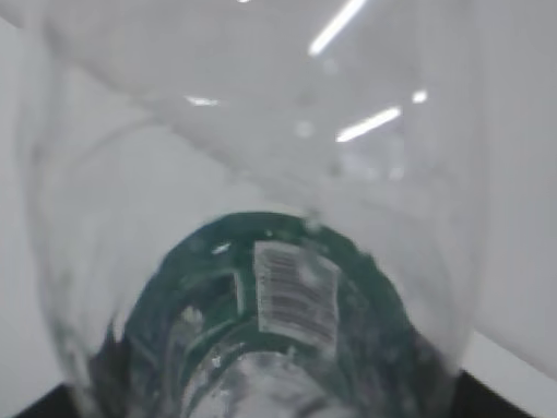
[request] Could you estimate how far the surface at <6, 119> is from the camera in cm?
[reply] Roughly 38.5 cm.
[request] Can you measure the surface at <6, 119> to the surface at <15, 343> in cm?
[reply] Roughly 19.5 cm.
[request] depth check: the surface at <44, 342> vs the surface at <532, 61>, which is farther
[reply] The surface at <532, 61>.
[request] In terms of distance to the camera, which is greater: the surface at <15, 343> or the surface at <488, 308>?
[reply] The surface at <488, 308>.
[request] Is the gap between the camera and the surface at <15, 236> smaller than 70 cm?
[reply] Yep.
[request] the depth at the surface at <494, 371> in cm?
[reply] Roughly 44.4 cm.
